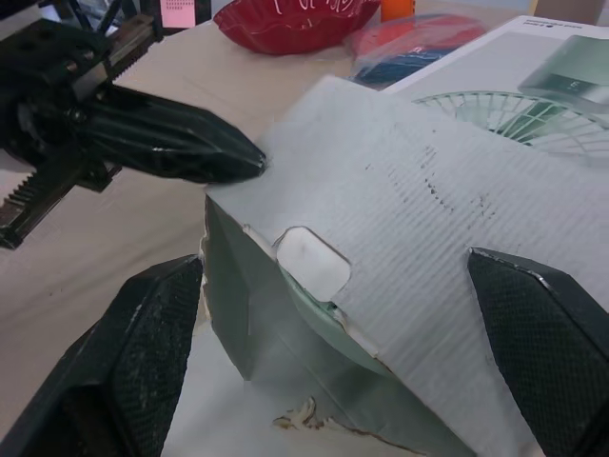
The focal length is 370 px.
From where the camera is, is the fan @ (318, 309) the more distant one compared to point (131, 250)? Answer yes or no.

No.

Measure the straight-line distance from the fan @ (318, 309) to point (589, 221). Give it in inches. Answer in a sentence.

distance from the fan @ (318, 309) to point (589, 221) is roughly 3 inches

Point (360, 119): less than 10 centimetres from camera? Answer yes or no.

No.

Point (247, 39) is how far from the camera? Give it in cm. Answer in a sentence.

In this image, the depth of point (247, 39) is roughly 50 centimetres.

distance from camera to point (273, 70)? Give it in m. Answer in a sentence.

The camera sees point (273, 70) at a depth of 0.47 metres.

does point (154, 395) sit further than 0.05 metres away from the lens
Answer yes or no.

Yes.

